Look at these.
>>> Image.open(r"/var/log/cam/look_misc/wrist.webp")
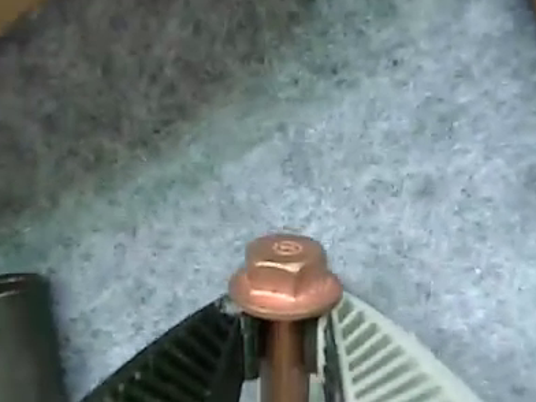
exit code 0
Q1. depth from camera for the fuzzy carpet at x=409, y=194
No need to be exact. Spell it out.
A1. one hundred twenty-nine millimetres

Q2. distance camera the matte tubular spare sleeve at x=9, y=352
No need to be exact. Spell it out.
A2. one hundred thirty-four millimetres

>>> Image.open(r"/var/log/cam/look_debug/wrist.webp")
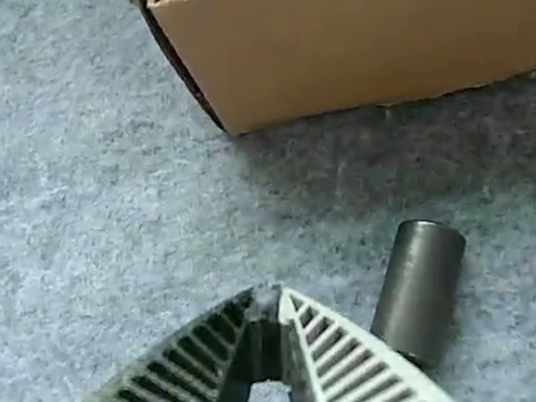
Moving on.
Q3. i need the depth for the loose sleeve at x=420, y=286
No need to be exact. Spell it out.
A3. one hundred forty-six millimetres

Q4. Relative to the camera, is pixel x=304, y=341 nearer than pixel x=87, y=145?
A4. yes

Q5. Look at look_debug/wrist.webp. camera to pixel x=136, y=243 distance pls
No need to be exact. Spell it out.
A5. one hundred seventy-two millimetres

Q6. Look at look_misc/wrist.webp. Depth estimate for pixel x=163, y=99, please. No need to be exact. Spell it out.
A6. one hundred twenty-six millimetres

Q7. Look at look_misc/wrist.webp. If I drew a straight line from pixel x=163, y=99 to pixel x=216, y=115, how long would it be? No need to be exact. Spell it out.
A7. eleven millimetres

